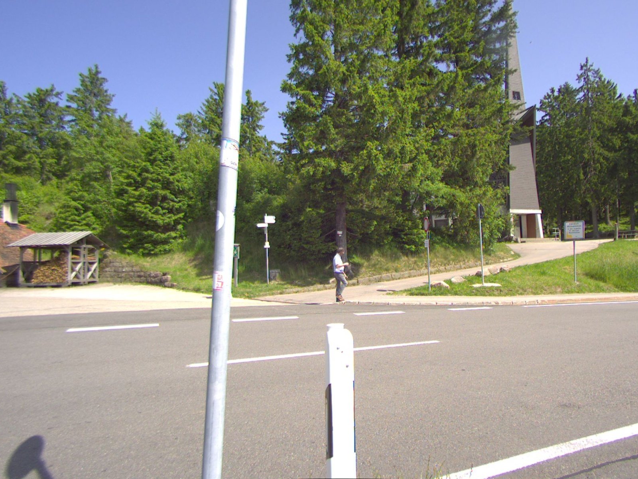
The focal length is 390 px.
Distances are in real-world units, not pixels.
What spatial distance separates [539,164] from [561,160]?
116 inches

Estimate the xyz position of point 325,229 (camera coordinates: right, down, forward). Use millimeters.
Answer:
(383, -520, 21249)

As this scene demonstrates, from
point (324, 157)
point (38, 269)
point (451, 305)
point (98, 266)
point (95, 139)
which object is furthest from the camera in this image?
point (95, 139)

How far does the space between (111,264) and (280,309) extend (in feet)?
57.9

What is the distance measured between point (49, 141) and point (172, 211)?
4371 centimetres

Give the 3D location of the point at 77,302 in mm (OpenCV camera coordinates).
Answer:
(-7694, 1935, 13109)

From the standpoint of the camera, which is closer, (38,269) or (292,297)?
(292,297)

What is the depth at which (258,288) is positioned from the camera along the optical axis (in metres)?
17.2

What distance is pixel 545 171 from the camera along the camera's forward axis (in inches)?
2109

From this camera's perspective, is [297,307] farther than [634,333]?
Yes

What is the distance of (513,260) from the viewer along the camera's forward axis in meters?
21.9

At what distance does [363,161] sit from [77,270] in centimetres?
1677

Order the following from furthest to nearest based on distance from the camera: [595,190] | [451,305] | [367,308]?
1. [595,190]
2. [451,305]
3. [367,308]

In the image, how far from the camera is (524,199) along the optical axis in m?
39.1

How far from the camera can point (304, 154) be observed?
1736 cm

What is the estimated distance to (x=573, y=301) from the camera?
12126 mm

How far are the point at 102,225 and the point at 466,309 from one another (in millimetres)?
25000

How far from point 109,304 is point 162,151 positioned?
50.4 feet

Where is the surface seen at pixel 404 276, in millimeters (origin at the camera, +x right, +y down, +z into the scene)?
(4254, 1731, 19225)

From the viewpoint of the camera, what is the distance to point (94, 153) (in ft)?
89.6

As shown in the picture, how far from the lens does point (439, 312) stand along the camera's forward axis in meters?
9.44

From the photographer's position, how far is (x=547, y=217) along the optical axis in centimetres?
6245

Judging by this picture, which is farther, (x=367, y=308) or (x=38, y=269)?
(x=38, y=269)
